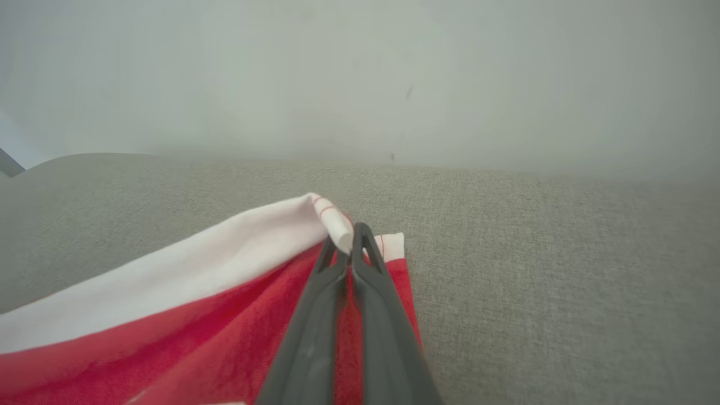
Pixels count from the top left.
When you look at this photo, can you tell me which of the two, the spot at pixel (x=450, y=338) or the spot at pixel (x=487, y=257), is positioned farther away from the camera that took it? The spot at pixel (x=487, y=257)
I'd like the distance from the camera to the spot at pixel (x=414, y=235). I need it in inches. No need to be exact. Spell it out. Six inches
Find the distance between the spot at pixel (x=289, y=27) and the spot at pixel (x=450, y=338). I need it in inches. No need to be exact. Spell it out. Thirteen inches
Estimate how far from the lens the spot at pixel (x=575, y=190) is. I need it in inches. No need to be exact. Spell it out. Six inches
How far into the scene is the spot at pixel (x=289, y=27), counting from the camera (inches)? No need to be exact. Spell it out. Eleven inches
The spot at pixel (x=486, y=387): less than 2.2 inches from camera? No
So how far is the spot at pixel (x=575, y=190) from the spot at pixel (x=414, y=235) (inches)? No need to be exact. Spell it out. Four inches
9.3 inches: is the spot at pixel (x=433, y=314) farther than that from the camera? No
